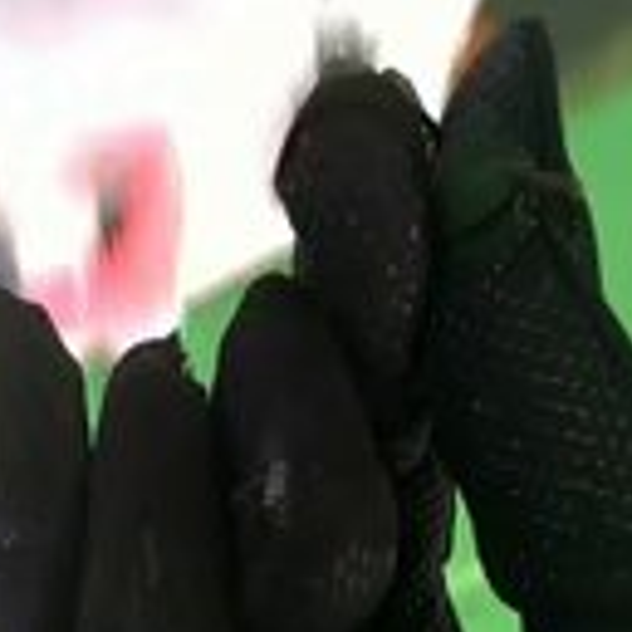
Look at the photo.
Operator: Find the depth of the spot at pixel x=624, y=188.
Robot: I'd say 1167 mm.
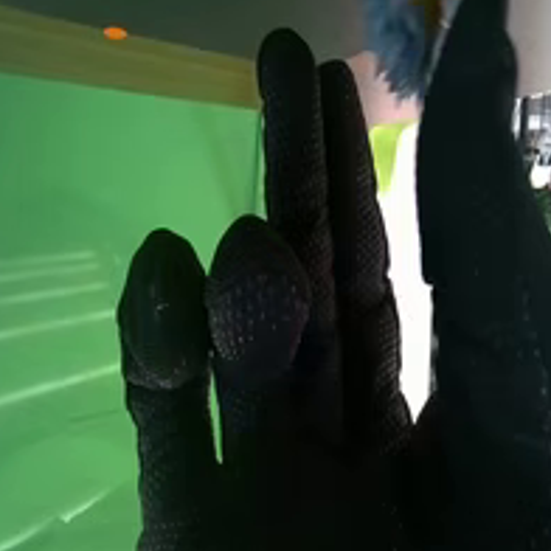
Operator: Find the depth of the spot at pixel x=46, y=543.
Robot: I'd say 955 mm.
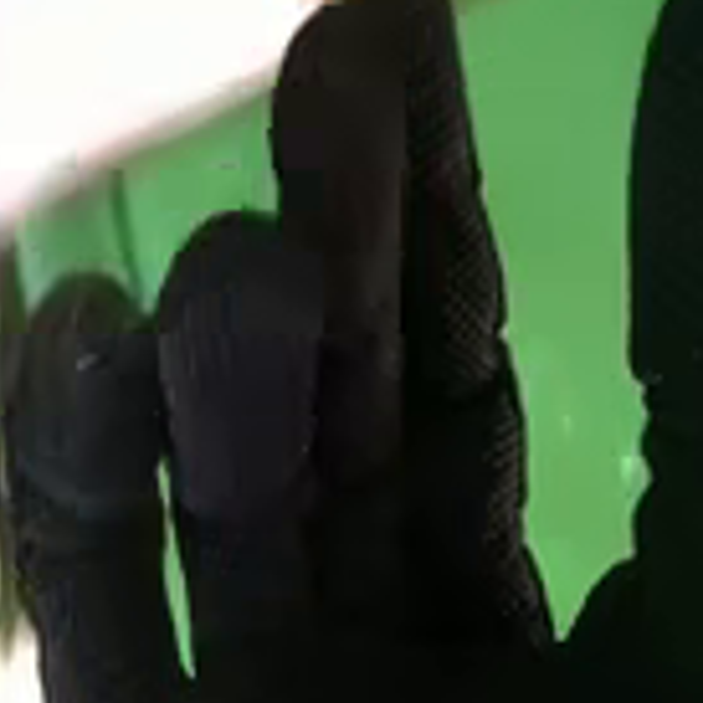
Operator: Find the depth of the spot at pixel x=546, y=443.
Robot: I'd say 1151 mm.
